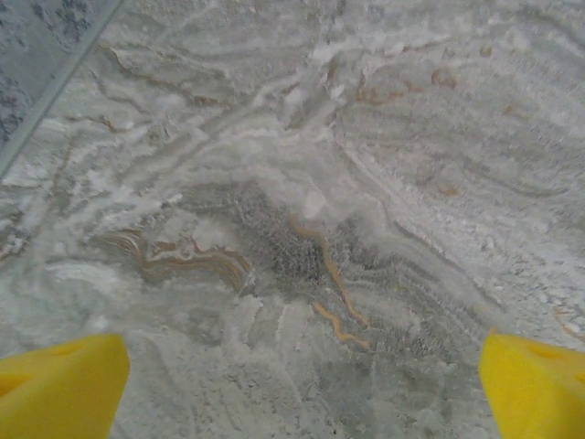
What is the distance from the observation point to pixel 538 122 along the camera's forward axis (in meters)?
0.187

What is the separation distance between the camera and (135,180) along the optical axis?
0.643ft

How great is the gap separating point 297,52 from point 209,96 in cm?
6.2

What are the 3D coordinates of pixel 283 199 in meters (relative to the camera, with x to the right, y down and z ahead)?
(-0.007, -0.010, 0.182)

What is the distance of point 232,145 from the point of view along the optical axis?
0.656ft

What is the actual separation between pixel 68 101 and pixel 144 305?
15.2cm

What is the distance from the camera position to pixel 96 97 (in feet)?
0.745

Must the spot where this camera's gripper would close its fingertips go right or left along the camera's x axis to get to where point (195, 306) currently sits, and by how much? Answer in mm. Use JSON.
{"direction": "left", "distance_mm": 48}

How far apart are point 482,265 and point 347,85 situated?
0.124m

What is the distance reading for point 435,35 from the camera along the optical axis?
22.2 cm

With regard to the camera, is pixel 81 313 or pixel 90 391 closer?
pixel 90 391

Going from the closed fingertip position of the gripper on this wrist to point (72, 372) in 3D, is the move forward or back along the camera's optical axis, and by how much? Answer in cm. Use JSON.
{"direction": "back", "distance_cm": 1.9}

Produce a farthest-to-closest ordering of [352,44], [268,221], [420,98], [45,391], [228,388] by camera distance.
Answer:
[352,44]
[420,98]
[268,221]
[228,388]
[45,391]

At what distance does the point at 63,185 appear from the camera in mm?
200

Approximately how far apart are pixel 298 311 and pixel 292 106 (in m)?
0.117

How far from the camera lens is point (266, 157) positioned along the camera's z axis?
0.637 ft

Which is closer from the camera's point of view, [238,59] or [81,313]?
[81,313]

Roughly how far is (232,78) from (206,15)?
6.9cm

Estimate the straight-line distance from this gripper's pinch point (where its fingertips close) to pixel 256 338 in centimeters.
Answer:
6.6

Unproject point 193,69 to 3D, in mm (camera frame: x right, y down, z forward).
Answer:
(-67, -97, 229)

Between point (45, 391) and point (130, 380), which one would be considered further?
point (130, 380)

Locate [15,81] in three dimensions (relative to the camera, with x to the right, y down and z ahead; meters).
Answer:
(-0.223, -0.109, 0.281)

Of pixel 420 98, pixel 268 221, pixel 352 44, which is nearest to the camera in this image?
pixel 268 221

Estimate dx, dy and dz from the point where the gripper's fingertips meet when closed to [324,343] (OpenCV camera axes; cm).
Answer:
(1.0, 1.7, 5.8)

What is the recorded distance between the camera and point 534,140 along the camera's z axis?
18.3 centimetres

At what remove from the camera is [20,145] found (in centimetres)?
21.6

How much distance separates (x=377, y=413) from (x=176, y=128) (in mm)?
179
